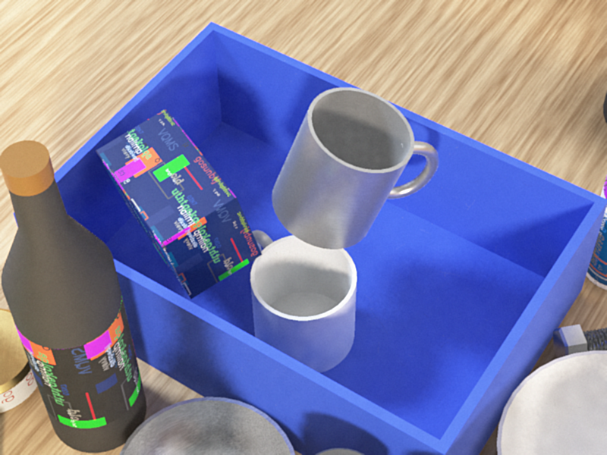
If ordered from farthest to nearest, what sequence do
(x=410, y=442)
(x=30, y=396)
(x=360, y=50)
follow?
1. (x=360, y=50)
2. (x=30, y=396)
3. (x=410, y=442)

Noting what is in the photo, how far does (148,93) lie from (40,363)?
0.27 meters

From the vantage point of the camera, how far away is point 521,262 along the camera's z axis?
3.332 feet

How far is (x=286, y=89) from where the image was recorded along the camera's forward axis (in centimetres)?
103.8

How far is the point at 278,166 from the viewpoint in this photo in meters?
1.09

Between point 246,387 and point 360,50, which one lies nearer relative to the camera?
point 246,387

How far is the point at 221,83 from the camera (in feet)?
3.57

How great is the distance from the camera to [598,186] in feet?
3.54

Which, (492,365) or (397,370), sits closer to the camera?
(492,365)

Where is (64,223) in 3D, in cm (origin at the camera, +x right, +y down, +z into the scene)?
(-15.1, -0.3, 74.7)

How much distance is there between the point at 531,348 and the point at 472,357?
7.0 centimetres

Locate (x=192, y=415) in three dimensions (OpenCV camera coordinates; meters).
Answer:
(-0.085, 0.145, 0.906)

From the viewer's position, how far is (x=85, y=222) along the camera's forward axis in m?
1.00

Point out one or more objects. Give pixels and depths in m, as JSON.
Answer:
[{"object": "bottle", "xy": [68, 311], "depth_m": 0.771}, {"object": "mug", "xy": [304, 293], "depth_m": 1.001}]

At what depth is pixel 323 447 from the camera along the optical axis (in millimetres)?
882

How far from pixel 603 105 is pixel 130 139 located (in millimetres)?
469

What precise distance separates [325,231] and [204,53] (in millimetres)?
230

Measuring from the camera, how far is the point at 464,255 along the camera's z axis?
1.03 meters
